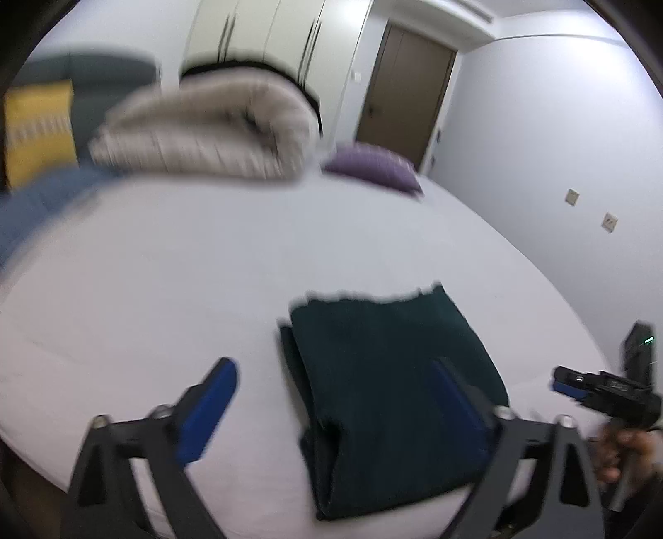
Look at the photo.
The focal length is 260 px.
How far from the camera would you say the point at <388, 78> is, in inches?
84.7 inches.
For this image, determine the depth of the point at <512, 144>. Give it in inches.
56.3 inches.
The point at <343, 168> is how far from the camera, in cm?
97.0 centimeters.
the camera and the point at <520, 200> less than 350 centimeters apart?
Yes.
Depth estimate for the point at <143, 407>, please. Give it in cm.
18.4 centimeters.
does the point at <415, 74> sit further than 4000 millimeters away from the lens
No.
